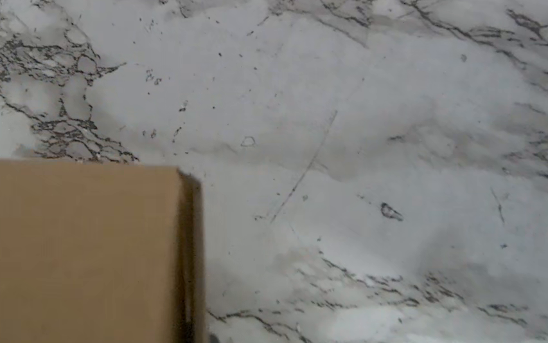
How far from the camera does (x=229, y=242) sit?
7.67 inches

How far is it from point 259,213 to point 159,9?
0.365ft

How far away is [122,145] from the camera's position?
205 millimetres

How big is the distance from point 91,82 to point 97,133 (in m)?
0.027

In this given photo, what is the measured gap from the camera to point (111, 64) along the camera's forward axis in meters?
0.211

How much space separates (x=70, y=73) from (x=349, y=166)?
0.489 feet

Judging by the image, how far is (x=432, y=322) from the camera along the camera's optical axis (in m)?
0.186

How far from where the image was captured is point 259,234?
0.195 metres

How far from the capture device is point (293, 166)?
0.197m

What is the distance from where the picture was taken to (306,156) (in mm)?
197

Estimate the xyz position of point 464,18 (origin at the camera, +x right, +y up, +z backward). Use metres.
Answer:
(0.079, 0.063, -0.198)

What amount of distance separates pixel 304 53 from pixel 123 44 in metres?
0.094

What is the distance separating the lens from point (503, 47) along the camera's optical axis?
19.5cm

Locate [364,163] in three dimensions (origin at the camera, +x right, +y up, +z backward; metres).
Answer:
(0.036, 0.005, -0.195)

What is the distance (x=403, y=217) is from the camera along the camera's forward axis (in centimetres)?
19.1

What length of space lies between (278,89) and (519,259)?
0.109m

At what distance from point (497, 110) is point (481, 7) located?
4.2 centimetres

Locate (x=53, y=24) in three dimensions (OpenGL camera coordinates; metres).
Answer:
(-0.125, 0.078, -0.218)
